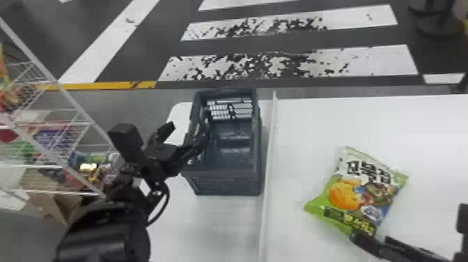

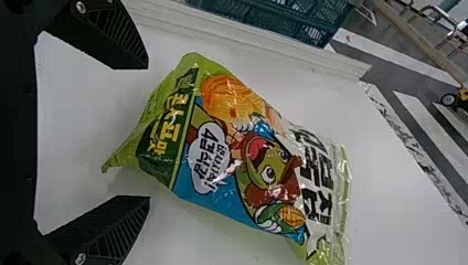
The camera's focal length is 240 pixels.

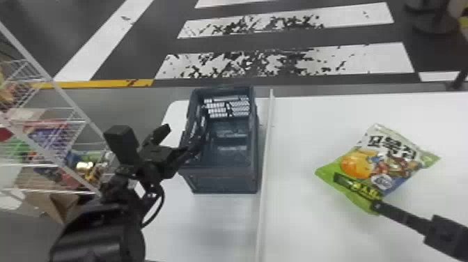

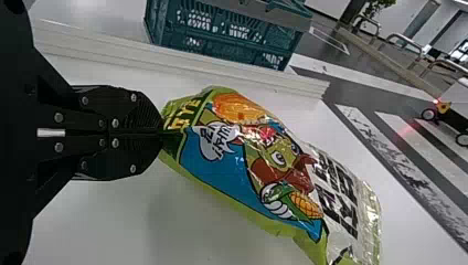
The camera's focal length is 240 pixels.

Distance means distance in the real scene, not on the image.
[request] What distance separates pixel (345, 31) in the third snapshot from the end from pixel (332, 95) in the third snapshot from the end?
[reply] The distance from pixel (345, 31) in the third snapshot from the end to pixel (332, 95) in the third snapshot from the end is 3.84 meters.
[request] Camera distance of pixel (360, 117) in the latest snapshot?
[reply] Pixel (360, 117) in the latest snapshot has a depth from the camera of 2.72 meters.
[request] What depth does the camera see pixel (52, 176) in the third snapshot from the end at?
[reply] Seen from the camera, pixel (52, 176) in the third snapshot from the end lies at a depth of 0.18 meters.
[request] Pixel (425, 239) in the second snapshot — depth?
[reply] From the lens, pixel (425, 239) in the second snapshot is about 0.32 meters away.
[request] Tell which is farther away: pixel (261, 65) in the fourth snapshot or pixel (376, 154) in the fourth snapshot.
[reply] Of the pair pixel (261, 65) in the fourth snapshot and pixel (376, 154) in the fourth snapshot, the one farther out is pixel (376, 154) in the fourth snapshot.
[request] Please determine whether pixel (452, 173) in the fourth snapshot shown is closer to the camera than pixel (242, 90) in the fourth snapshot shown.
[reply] no
